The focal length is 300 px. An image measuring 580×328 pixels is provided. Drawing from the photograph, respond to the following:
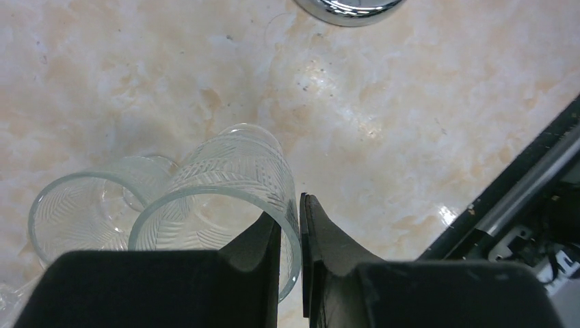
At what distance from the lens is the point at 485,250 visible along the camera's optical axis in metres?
0.333

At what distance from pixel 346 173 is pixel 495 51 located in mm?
202

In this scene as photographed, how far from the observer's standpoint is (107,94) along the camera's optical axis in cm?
26.0

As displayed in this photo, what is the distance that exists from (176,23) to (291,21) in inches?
4.03

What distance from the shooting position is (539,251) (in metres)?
0.339

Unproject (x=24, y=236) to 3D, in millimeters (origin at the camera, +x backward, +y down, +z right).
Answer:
(-269, 67, -248)

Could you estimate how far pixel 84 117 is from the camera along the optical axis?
10.26 inches

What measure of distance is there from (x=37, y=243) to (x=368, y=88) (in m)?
0.279

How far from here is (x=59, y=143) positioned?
0.855 ft

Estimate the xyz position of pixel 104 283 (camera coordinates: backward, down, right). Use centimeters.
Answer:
(-3.2, 1.3, -2.1)

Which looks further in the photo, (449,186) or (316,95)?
(449,186)

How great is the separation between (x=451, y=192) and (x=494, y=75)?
13.1 centimetres

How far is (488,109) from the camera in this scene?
31.4cm

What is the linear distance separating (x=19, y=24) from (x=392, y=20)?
0.327 metres

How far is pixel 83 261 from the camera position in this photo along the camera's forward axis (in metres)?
0.034

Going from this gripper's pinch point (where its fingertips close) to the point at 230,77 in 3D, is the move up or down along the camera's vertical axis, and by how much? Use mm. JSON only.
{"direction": "up", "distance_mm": 99}

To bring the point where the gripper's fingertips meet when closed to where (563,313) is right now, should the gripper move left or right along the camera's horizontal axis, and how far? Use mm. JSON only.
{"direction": "right", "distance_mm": 28}

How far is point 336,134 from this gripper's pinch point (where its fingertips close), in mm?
159

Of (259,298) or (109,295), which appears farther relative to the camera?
(259,298)

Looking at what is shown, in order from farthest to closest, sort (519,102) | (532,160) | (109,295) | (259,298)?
(532,160) → (519,102) → (259,298) → (109,295)

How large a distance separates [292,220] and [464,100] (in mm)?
274

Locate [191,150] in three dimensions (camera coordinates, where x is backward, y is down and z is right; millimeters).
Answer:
(-278, -13, -98)

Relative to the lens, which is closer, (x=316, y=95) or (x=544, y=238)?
(x=316, y=95)

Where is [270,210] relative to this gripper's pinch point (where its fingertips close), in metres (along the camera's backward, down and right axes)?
(0.034, -0.001, -0.010)

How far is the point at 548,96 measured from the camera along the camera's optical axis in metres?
0.322

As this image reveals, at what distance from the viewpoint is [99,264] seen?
34mm

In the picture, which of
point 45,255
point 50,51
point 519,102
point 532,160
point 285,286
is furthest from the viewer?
point 532,160
